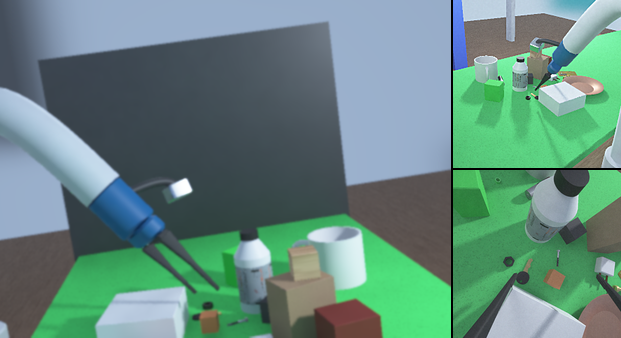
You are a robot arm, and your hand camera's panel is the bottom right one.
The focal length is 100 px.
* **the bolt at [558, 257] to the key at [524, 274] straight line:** 7.1 centimeters
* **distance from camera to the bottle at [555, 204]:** 10.6 centimeters
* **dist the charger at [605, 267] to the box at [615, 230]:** 8.1 centimeters
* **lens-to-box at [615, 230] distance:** 16.1 centimeters
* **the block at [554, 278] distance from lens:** 17.2 centimeters
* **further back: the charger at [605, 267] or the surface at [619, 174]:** the surface at [619, 174]
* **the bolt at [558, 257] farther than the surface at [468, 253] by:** 2.7 centimeters
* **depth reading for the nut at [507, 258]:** 17.9 centimeters
